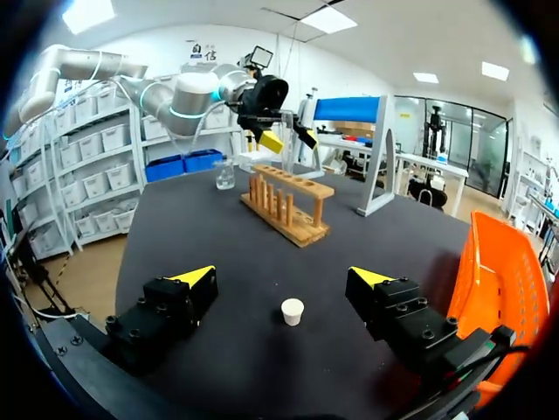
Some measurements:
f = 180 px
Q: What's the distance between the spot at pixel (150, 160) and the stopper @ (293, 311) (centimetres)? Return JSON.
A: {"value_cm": 246.5}
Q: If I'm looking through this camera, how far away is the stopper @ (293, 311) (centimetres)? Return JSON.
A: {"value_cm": 15.2}
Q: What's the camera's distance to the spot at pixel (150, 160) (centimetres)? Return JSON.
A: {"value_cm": 183.7}
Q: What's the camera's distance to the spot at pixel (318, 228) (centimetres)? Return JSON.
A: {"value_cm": 31.0}
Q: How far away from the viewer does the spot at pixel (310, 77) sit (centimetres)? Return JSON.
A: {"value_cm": 272.2}
